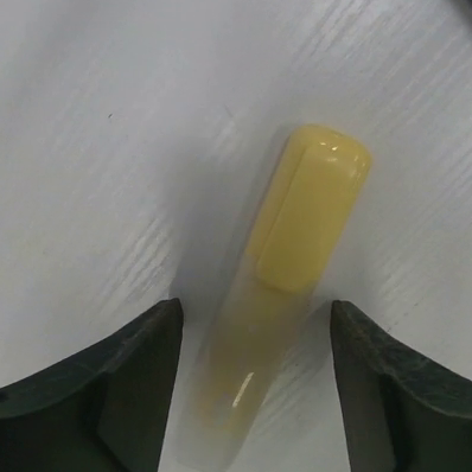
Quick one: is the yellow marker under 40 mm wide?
yep
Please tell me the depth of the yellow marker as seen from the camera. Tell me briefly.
Maybe 120 mm.
